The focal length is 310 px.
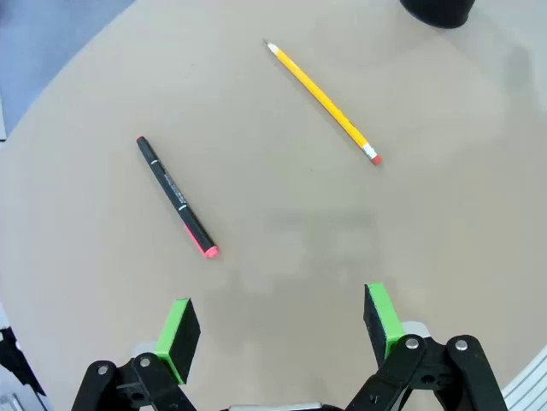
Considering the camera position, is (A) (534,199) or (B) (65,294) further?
(B) (65,294)

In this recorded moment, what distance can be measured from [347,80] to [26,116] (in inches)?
16.85

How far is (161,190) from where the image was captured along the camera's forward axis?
0.273 m

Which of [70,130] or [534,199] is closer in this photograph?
[534,199]

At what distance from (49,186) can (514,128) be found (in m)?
0.505

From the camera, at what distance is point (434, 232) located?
0.756 feet

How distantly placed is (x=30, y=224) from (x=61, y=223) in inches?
2.63

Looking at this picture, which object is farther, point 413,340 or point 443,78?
point 443,78

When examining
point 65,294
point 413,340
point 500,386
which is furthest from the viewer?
point 65,294

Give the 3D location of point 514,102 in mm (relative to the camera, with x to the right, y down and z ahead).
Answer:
(237, -108, 225)

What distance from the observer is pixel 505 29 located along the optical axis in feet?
0.758

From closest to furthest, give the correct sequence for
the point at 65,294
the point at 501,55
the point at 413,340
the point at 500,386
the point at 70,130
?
the point at 413,340 → the point at 500,386 → the point at 501,55 → the point at 65,294 → the point at 70,130

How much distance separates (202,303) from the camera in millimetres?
255

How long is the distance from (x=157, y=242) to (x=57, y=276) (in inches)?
5.79

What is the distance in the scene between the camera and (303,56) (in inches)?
10.38

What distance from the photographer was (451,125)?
23.5 centimetres

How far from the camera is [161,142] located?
0.278m

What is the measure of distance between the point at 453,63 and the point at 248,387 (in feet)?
1.163

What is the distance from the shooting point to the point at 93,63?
0.309 metres

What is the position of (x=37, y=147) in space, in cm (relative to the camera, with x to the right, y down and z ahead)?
(-30.7, -8.4, 31.2)

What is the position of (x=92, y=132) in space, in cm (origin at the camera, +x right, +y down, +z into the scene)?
(-20.1, -8.9, 29.6)

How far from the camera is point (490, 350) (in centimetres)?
20.9

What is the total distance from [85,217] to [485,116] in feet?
1.337
